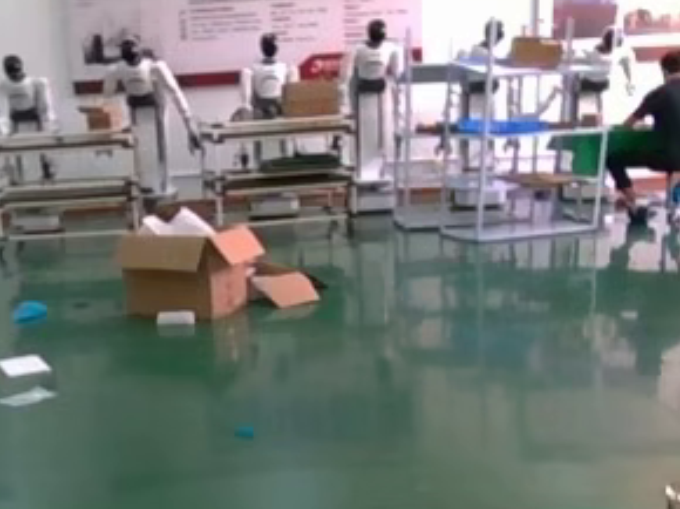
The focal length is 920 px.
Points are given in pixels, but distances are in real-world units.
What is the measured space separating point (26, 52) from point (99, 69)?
0.539 meters

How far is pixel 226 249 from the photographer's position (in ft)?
13.909

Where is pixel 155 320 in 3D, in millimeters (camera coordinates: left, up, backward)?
(893, -315, -4410)

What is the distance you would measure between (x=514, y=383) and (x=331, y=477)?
3.910 ft

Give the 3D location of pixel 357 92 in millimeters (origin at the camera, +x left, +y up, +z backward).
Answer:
(-106, 1179, -7111)

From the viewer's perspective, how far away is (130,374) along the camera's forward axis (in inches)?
149.82

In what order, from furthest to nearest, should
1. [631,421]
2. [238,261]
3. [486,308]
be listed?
[486,308] → [238,261] → [631,421]

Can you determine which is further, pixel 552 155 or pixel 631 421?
pixel 552 155

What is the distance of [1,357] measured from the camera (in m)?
3.966

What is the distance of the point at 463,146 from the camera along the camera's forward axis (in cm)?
693.1

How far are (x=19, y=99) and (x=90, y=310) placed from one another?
263.5 cm

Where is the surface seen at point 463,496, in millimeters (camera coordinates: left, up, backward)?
(-367, -722, -2759)

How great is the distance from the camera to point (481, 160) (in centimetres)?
653.1

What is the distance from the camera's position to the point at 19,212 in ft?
21.498

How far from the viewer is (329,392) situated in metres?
3.623

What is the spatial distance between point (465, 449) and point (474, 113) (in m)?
4.043

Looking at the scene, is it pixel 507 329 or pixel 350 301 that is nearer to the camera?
pixel 507 329

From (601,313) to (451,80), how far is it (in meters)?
2.475

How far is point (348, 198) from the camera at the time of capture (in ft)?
22.692

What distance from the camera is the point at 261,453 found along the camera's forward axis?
302.9 centimetres

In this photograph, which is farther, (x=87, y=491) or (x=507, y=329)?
(x=507, y=329)

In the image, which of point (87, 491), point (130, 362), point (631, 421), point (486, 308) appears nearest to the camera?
point (87, 491)

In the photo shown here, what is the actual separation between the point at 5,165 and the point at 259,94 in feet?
6.325
